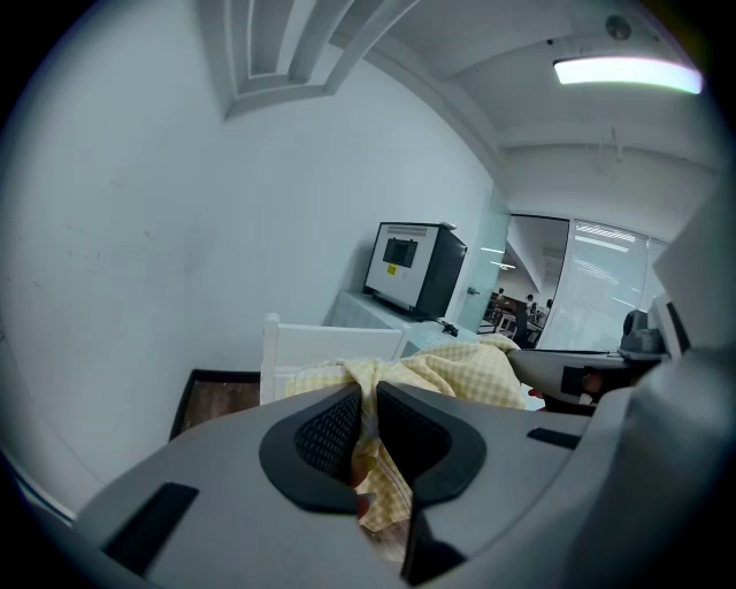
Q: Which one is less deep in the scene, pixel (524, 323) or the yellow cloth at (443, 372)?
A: yellow cloth at (443, 372)
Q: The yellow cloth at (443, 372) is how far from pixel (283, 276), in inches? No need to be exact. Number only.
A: 40
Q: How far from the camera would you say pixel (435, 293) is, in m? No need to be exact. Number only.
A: 0.87
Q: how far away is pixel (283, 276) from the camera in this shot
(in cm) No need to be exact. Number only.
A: 97
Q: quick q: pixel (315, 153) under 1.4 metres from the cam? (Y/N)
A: Y.
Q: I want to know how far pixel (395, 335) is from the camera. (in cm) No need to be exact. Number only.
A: 45
